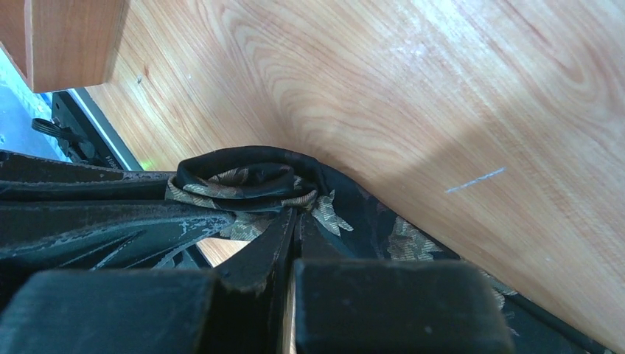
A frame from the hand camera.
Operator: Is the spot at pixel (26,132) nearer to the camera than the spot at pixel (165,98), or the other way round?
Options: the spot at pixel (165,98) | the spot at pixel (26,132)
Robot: the spot at pixel (165,98)
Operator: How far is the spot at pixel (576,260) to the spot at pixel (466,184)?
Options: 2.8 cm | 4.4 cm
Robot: 4.4 cm
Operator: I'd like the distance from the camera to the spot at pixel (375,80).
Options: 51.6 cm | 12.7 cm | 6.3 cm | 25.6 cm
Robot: 12.7 cm
